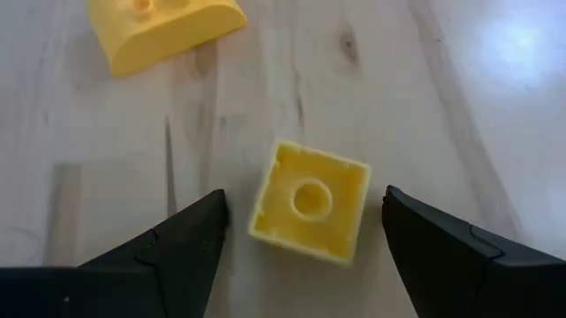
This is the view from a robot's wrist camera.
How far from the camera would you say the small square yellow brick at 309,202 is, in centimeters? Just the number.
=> 9.5
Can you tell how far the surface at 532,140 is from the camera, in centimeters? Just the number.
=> 12.6
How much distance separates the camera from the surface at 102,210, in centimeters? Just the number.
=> 10.9
